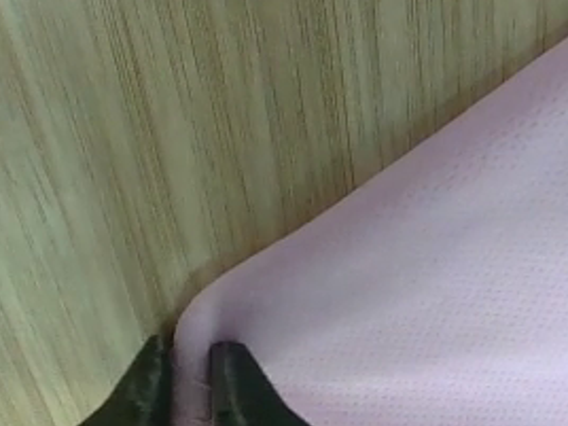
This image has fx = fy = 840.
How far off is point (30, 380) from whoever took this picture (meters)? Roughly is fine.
about 0.15 meters
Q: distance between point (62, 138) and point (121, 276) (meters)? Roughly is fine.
about 0.03 meters
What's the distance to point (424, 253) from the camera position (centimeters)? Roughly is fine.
about 14 centimeters
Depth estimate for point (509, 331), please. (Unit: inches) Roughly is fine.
about 6 inches
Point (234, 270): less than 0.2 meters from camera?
yes
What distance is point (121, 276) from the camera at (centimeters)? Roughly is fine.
about 14 centimeters
